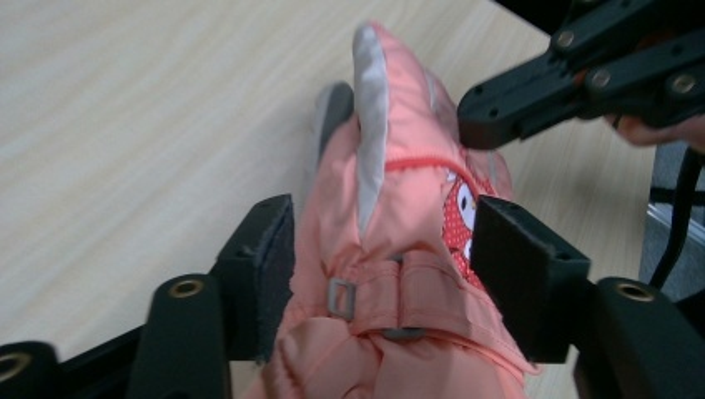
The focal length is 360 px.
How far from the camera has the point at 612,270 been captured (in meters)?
0.250

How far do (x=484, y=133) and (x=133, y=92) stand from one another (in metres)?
0.209

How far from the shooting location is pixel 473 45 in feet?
1.067

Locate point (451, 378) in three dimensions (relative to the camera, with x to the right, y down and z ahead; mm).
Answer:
(29, 53, 107)

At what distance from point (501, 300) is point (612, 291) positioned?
2.6 centimetres

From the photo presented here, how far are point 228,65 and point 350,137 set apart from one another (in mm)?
152

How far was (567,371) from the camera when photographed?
209 mm

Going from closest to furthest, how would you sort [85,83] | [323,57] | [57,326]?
[57,326]
[85,83]
[323,57]

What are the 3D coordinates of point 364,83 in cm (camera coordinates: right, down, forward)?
(0.5, -4.5, 14.1)

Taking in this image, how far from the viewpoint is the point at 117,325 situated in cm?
16.6

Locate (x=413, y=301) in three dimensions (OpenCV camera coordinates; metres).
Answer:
(0.019, 0.032, 0.113)

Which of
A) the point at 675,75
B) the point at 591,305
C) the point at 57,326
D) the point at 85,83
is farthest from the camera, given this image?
the point at 85,83

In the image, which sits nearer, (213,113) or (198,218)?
(198,218)

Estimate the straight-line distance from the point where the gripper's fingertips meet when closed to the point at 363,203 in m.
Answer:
0.016

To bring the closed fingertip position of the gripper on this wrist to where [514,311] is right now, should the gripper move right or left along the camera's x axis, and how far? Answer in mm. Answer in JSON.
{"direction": "right", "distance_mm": 27}

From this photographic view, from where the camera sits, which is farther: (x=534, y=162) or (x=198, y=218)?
(x=534, y=162)

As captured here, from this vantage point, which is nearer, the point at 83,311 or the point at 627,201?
the point at 83,311

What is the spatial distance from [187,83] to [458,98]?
20.1 cm

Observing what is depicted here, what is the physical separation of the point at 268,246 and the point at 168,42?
233 mm

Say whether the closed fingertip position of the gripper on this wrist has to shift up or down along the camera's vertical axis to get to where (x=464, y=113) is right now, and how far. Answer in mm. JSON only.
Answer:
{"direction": "up", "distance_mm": 40}

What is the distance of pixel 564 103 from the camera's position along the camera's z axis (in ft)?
0.437

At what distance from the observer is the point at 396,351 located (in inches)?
4.42

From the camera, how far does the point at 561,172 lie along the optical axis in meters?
0.281

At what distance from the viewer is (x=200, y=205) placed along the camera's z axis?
7.91 inches

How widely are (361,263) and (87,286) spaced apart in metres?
0.138

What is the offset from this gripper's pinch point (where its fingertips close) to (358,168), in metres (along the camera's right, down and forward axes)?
(-0.008, -0.019, 0.019)

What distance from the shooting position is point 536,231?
7.8 cm
